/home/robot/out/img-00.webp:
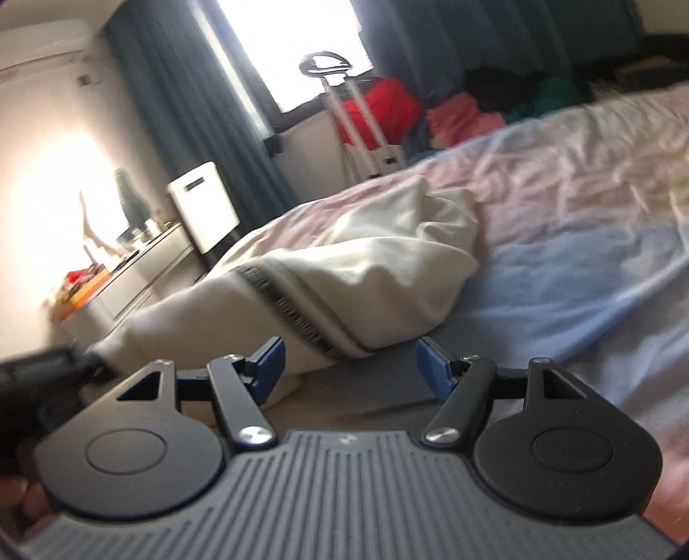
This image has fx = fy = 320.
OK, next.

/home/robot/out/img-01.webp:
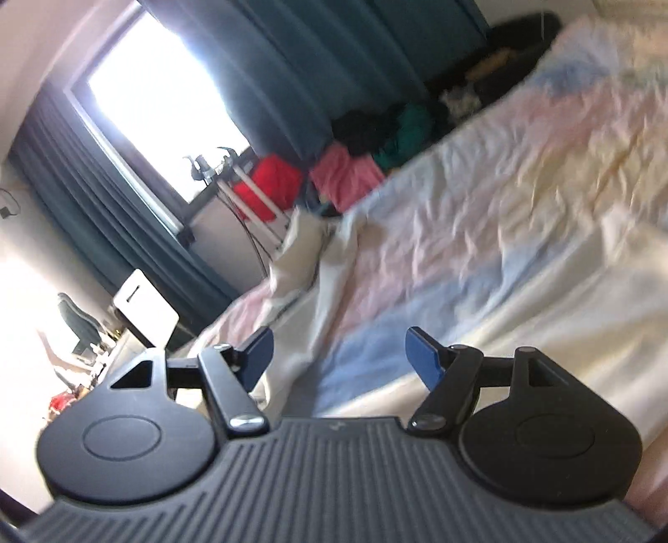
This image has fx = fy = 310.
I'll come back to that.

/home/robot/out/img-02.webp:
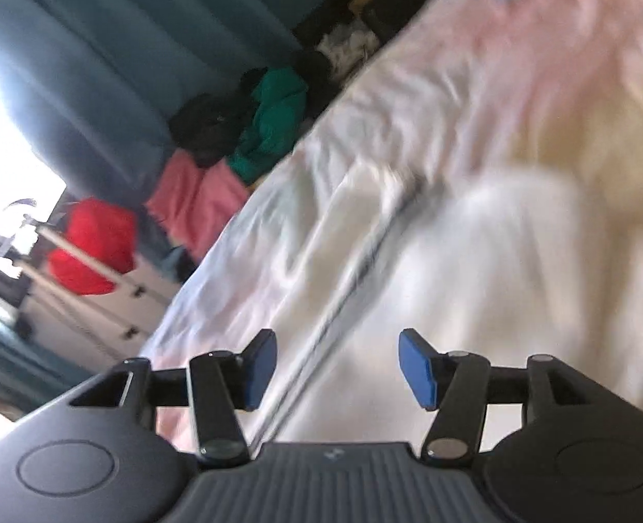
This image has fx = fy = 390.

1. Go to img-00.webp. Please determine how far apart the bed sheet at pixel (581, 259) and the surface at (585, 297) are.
~4.8cm
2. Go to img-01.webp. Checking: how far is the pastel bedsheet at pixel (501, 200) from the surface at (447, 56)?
~133.5cm
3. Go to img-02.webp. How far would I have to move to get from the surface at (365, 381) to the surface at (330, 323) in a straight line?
~6.2cm
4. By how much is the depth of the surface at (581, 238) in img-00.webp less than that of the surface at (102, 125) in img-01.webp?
120.8cm
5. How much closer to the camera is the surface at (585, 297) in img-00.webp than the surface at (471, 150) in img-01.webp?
42.3cm
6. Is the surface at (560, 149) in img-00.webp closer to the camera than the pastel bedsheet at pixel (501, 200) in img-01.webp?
yep
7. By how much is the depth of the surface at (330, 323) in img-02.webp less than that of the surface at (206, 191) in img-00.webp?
109.2cm
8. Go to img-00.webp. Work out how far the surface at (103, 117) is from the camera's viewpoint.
~144.9cm
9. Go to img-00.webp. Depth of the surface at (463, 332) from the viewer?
~23.8cm
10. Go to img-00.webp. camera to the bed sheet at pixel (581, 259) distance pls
~22.6cm
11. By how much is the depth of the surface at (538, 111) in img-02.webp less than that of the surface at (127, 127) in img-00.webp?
137.7cm
